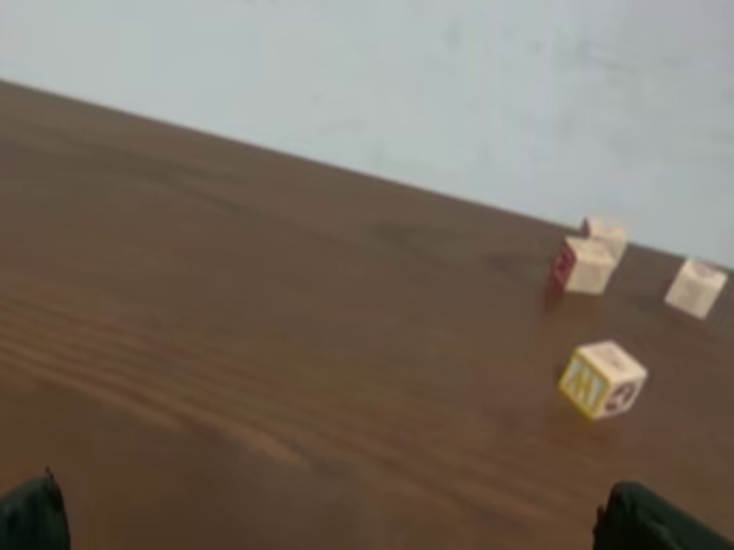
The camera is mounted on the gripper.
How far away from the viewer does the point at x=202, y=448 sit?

approx. 0.321 meters

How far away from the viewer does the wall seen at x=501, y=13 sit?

approx. 0.545 meters

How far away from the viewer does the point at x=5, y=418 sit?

approx. 0.310 meters

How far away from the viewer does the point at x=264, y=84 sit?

approx. 0.602 meters

